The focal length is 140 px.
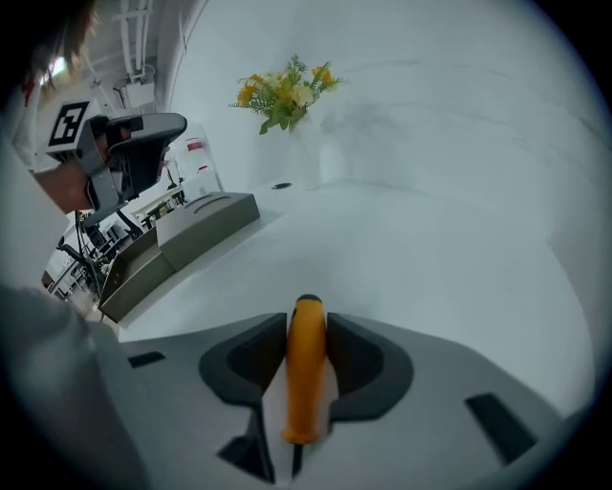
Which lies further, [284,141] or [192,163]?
[192,163]

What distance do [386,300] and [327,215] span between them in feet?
0.566

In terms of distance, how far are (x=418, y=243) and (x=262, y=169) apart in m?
0.688

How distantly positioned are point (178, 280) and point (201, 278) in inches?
2.04

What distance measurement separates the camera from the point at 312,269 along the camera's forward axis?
16.4cm

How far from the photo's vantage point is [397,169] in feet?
0.973

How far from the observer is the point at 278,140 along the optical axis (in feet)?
1.573

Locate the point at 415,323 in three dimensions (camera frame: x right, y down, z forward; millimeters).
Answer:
(93, 69, 97)

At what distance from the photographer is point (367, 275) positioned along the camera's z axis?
0.146 m

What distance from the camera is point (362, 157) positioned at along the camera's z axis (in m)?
0.335

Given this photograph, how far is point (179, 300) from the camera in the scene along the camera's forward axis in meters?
0.148

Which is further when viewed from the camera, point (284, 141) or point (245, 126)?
point (245, 126)

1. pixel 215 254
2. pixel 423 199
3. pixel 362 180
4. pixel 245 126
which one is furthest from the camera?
pixel 245 126

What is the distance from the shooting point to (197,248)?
21.0 centimetres

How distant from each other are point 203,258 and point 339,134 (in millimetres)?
435

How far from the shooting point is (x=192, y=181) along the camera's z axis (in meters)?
0.879

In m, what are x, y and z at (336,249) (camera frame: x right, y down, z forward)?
(0.038, 0.008, 0.184)
